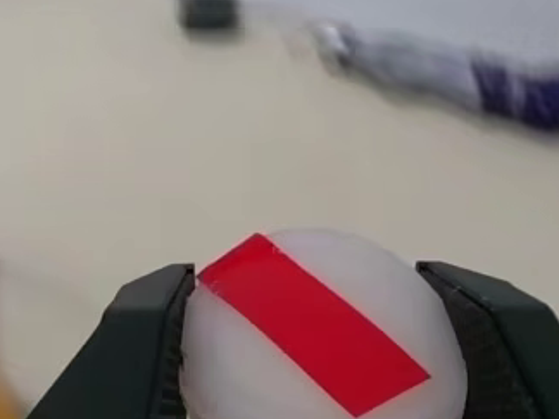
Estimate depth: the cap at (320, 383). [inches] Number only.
3.0
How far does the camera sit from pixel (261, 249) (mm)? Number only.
91
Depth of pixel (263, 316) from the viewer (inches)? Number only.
3.3
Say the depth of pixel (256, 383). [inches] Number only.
3.1
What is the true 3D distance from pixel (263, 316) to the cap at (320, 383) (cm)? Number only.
1.1
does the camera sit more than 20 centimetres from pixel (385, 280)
no
